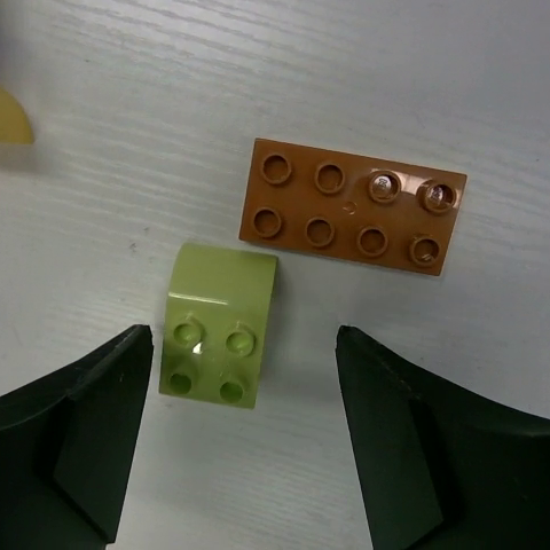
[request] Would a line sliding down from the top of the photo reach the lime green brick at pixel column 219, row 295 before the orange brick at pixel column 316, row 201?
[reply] No
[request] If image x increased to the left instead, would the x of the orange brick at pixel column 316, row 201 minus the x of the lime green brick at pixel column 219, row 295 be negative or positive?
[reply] Negative
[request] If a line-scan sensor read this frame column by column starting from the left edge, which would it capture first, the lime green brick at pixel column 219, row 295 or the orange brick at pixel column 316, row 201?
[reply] The lime green brick
